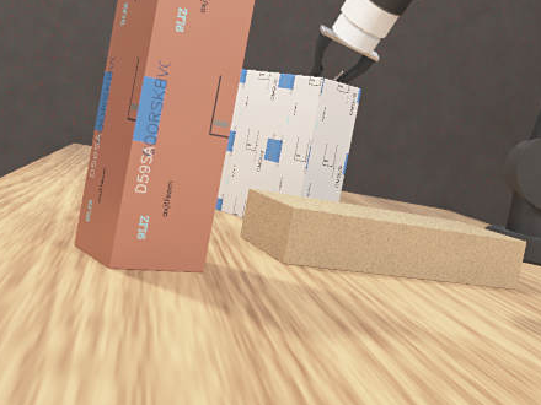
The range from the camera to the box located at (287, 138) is 81.2 centimetres.
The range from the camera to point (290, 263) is 60.7 centimetres.
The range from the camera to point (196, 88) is 48.0 centimetres.
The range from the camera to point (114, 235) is 46.8 centimetres.
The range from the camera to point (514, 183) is 98.1 centimetres.
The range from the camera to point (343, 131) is 81.5 centimetres.
